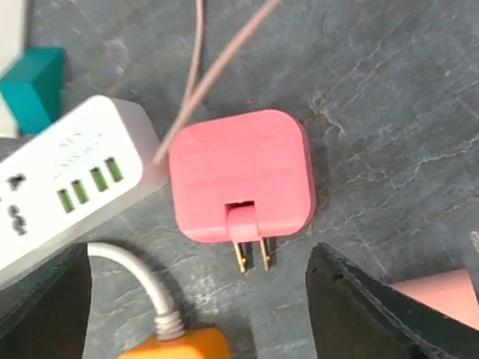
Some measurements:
**Is the pink plug's pixel column index in the image lower than the white power strip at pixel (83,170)'s?
(a) yes (b) no**
(b)

**Tracing a straight line with your finger from the pink plug toward the white power strip, do you move right or left?
(a) left (b) right**
(a)

